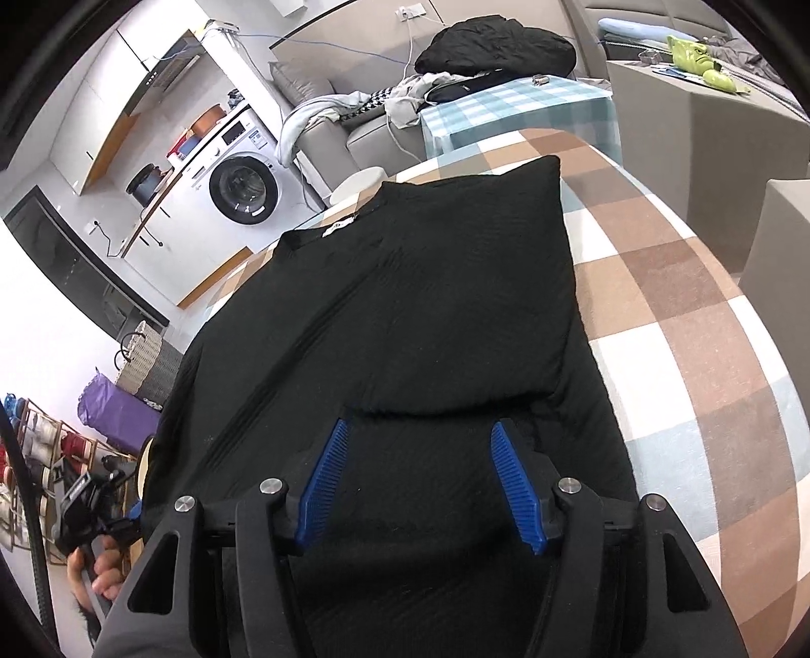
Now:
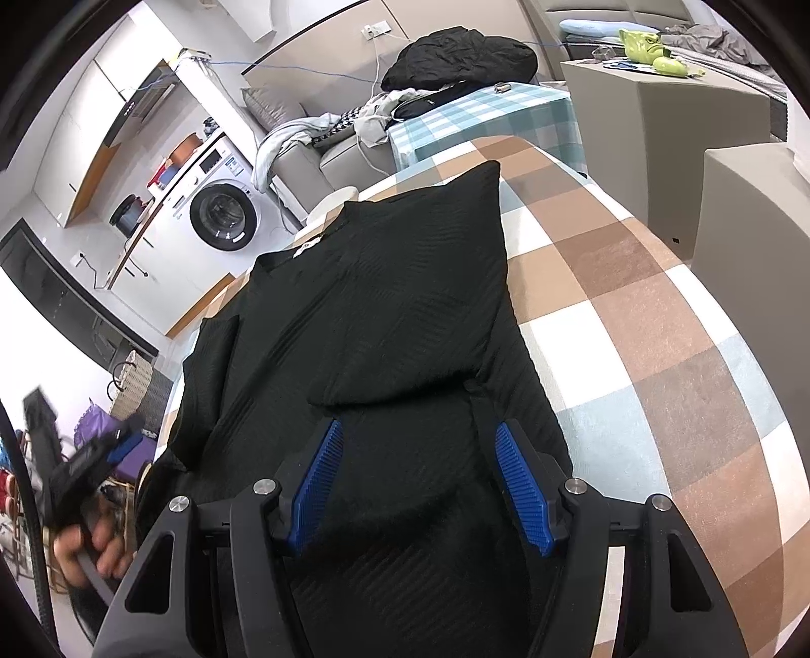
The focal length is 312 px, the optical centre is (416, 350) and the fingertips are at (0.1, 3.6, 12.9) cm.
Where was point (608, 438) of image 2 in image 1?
[670, 472]
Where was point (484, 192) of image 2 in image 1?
[547, 187]
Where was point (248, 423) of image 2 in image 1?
[268, 418]
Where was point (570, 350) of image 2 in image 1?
[639, 376]
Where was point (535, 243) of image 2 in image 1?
[600, 251]
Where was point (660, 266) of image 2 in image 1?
[723, 295]
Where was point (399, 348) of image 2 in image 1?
[455, 356]
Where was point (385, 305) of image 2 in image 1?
[435, 302]
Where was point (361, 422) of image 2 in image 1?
[405, 435]
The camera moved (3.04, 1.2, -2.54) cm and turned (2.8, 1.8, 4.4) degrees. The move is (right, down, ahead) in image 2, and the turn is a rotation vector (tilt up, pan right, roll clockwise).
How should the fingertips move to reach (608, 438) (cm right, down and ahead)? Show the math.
Same point in image 1: (670, 472)
Lens distortion: too large to triangulate
Depth ≈ 13.8 cm
Right of the camera ≈ 10.2 cm
Down from the camera ≈ 4.7 cm
Offset = (right, down, depth) - fingertips = (10.2, 4.7, 13.8) - (0.1, 3.6, 12.9) = (10.1, 1.1, 0.9) cm
Would the fingertips close on that exact spot? no
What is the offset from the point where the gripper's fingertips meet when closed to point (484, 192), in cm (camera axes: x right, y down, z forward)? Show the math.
Same point in image 1: (547, 187)
Lens distortion: too large to triangulate
Depth ≈ 26.7 cm
Right of the camera ≈ 6.5 cm
Down from the camera ≈ -15.2 cm
Offset = (right, down, depth) - fingertips = (6.5, -15.2, 26.7) - (0.1, 3.6, 12.9) = (6.4, -18.8, 13.8) cm
Would the fingertips close on that exact spot? no
